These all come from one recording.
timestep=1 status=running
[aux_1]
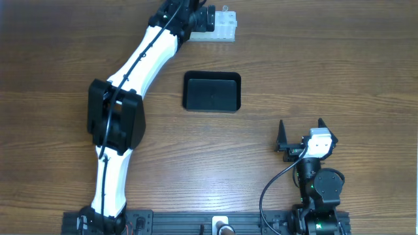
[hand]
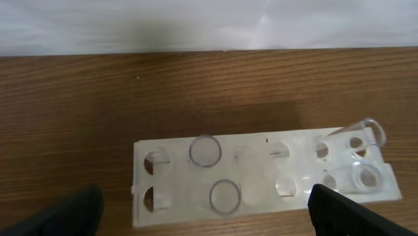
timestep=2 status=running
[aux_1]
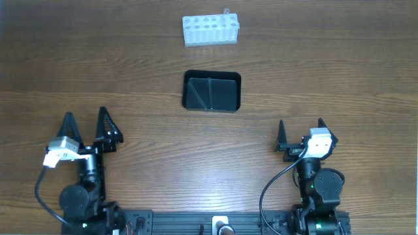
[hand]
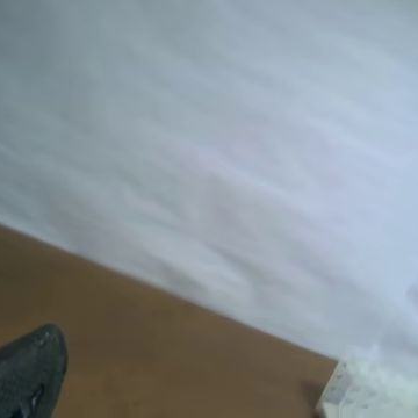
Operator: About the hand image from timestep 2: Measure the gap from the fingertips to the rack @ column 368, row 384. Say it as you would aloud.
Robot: four hundred thirty-five millimetres
